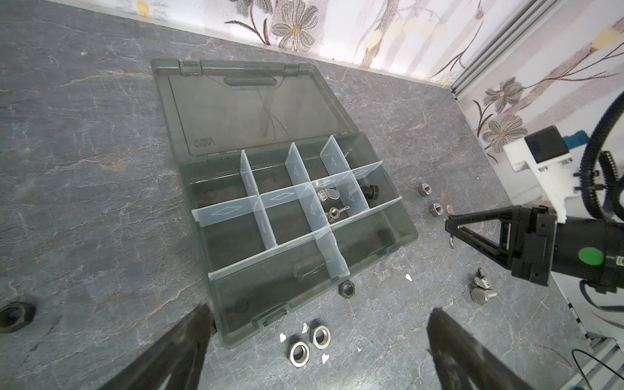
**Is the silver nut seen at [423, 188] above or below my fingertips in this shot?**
above

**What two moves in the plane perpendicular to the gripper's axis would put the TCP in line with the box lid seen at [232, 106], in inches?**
left 5.6 and up 1.8

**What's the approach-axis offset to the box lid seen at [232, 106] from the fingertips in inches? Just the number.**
13.0

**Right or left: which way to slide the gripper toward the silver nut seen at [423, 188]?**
right

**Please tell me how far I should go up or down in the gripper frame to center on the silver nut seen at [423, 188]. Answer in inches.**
down 4.2

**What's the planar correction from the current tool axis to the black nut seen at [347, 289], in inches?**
right 1.7 and down 6.7

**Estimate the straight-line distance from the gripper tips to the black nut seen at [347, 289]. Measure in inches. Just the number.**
9.4

